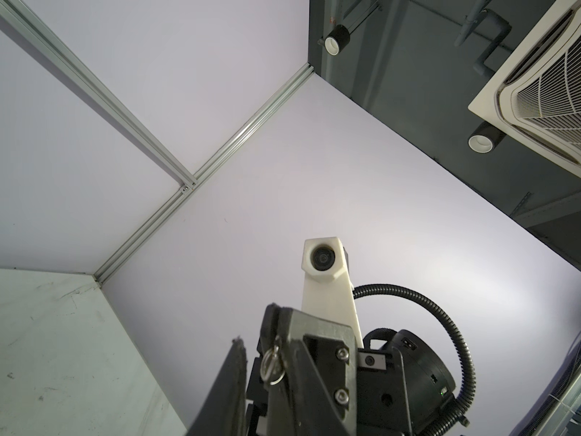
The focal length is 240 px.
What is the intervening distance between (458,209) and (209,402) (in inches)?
32.50

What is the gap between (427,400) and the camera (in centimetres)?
21.2

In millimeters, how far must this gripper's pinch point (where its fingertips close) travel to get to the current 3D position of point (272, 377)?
23

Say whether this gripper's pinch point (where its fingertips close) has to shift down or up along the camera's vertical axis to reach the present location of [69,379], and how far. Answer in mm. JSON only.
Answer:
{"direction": "down", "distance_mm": 227}

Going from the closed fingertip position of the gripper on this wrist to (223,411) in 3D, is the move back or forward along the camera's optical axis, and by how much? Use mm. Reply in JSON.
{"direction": "back", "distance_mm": 32}

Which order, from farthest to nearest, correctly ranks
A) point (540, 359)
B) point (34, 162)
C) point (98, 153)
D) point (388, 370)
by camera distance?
point (540, 359) → point (98, 153) → point (34, 162) → point (388, 370)

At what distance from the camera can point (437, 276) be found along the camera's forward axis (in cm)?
68.9

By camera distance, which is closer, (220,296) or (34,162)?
(34,162)

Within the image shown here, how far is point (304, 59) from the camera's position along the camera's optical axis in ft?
2.681

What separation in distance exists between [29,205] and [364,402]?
0.644 m

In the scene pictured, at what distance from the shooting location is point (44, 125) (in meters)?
0.385

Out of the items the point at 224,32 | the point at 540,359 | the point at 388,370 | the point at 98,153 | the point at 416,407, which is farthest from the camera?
the point at 540,359

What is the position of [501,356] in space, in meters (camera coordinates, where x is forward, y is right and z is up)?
(0.641, 0.507, -0.314)

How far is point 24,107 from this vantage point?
350mm

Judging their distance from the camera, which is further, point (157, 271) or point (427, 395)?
point (157, 271)

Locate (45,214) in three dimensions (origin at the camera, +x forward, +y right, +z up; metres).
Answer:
(0.479, -0.520, 0.007)

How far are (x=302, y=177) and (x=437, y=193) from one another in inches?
15.35

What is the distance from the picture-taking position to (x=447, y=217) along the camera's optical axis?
722mm

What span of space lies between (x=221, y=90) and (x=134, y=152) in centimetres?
26.3

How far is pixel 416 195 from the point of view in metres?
0.742

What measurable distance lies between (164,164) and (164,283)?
33.7cm

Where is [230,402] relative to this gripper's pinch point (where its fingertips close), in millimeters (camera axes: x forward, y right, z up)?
(-29, -8, 4)

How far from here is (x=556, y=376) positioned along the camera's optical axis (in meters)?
0.626

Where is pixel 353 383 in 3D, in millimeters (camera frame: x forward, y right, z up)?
(150, 36, -92)

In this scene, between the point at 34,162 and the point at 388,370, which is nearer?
the point at 388,370

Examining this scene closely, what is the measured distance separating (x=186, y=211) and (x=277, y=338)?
741mm

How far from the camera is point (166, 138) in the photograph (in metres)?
0.584
